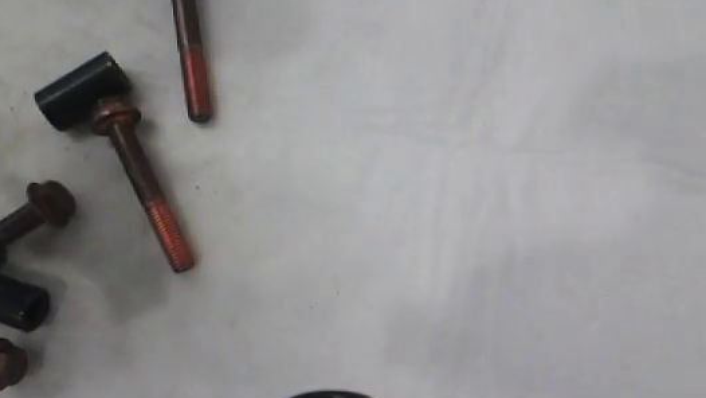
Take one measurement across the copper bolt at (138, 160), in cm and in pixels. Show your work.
Physical size: about 6.8 cm
Edges: (104, 100), (193, 255)
Size in pixels = sqrt((193 - 104)^2 + (255 - 100)^2) = 179 px
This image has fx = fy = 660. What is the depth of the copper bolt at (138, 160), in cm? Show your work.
Depth = focal length * physical size / size in pixels = 660 * 6.8 / 179 = 25.1 cm
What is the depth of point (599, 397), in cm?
23.5
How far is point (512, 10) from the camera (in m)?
0.253
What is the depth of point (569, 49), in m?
0.249
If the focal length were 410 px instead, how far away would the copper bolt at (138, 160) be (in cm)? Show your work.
Depth = focal length * physical size / size in pixels = 410 * 6.8 / 179 = 15.6 cm
